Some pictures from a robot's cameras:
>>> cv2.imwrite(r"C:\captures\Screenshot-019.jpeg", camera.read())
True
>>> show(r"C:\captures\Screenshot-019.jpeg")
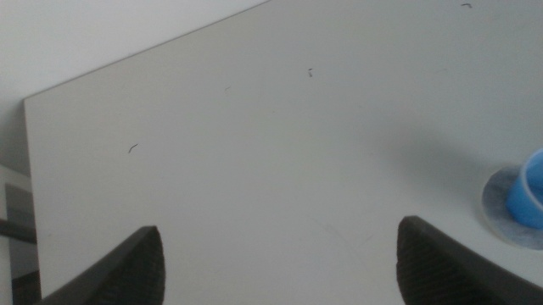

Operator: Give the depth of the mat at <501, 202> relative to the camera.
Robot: 0.390 metres
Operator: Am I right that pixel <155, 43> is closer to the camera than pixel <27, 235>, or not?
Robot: No
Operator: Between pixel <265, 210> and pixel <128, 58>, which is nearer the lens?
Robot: Pixel <265, 210>
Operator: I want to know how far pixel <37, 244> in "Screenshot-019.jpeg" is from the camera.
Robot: 0.474 metres
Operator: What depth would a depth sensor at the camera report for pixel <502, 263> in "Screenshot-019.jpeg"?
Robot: 0.369 metres
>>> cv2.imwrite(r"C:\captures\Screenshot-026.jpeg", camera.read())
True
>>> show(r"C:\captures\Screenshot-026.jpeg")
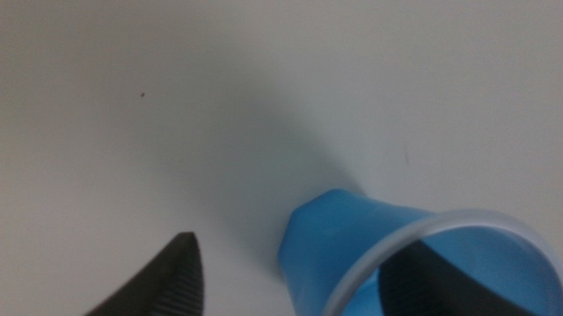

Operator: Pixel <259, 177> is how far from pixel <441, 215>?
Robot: 0.083 metres
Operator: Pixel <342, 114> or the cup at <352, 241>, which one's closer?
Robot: The cup at <352, 241>
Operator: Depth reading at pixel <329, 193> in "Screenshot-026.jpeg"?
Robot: 0.164 metres
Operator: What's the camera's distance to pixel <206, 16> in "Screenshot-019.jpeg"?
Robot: 0.551 metres
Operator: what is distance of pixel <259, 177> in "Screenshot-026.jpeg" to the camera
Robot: 0.157 metres
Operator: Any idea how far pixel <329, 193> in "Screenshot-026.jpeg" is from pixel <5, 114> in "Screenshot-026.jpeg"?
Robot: 0.119 metres
